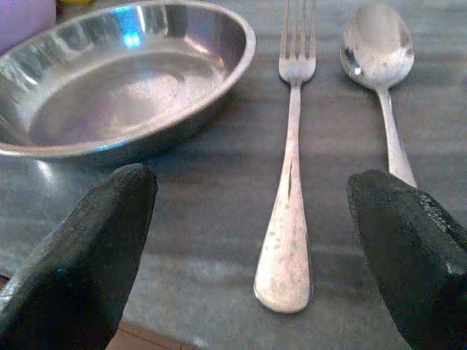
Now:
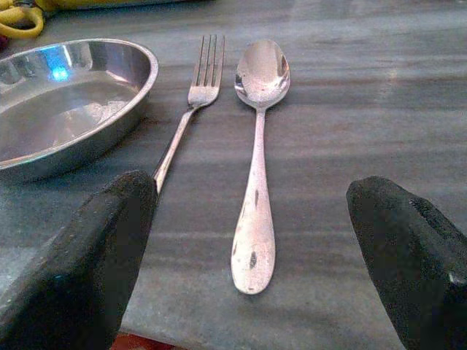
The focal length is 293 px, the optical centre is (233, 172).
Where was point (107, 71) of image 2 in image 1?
[186, 40]
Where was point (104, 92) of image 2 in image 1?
[180, 64]
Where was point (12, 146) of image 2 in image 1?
[82, 122]
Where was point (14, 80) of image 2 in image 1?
[82, 46]
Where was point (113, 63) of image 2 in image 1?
[194, 30]
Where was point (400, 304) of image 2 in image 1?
on the gripper
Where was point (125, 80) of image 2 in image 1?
[206, 51]
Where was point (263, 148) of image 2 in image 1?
[398, 139]
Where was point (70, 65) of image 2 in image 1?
[143, 31]
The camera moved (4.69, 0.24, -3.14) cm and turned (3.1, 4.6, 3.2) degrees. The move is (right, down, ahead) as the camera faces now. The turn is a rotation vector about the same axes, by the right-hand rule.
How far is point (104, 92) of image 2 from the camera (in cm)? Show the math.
In image 1: (180, 64)
Lens distortion: small
With the camera's turn undone = (180, 64) rotated by (-3.1, -4.6, -3.2) degrees = (151, 84)
Disparity in x = 151 − 104 = 47 px
Pixels from centre = 151 − 233 = -82 px
Depth = (focal length × move right − pixels from centre × move ahead) ÷ disparity = (293 × 4.69 − (-82) × (-3.14)) ÷ 47 = (1374.17 − 257.48) ÷ 47 = 1116.69 ÷ 47 = 23.8 cm
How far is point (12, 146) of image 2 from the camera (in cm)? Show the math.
In image 1: (82, 122)
Lens distortion: small
With the camera's turn undone = (82, 122) rotated by (-3.1, -4.6, -3.2) degrees = (50, 146)
Disparity in x = 50 − 12 = 38 px
Pixels from centre = 50 − 233 = -183 px
Depth = (focal length × move right − pixels from centre × move ahead) ÷ disparity = (293 × 4.69 − (-183) × (-3.14)) ÷ 38 = (1374.17 − 574.62) ÷ 38 = 799.55 ÷ 38 = 21.0 cm
